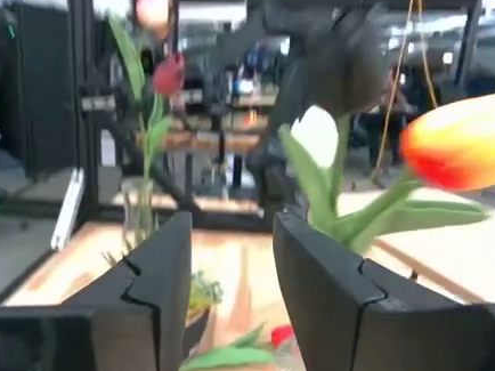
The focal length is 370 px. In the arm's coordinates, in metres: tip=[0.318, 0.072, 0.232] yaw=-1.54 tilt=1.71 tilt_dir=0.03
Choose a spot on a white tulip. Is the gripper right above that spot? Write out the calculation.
White tulip: at (315, 132)
Where the gripper would land: below the image
Error right in the image ≈ 0.068 m
Error up in the image ≈ 0.164 m
Image right, in the arm's axes = (cos(yaw), sin(yaw)) = (cos(-1.54), sin(-1.54)) = (0.031, -1.000)
Image up, in the arm's axes = (-sin(yaw), cos(yaw)) = (1.000, 0.031)
Move = error right × image right + error up × image up = 0.068 × (0.031, -1.000) + 0.164 × (1.000, 0.031) = (0.166, -0.063) m
Goal = tip + move = (0.318, 0.072) + (0.166, -0.063) = (0.484, 0.009) m
Length of the move = √(0.166² + (-0.063)²) = 0.178 m
Lined up (within 0.02 m)? 0.178 ≥ 0.02, so no
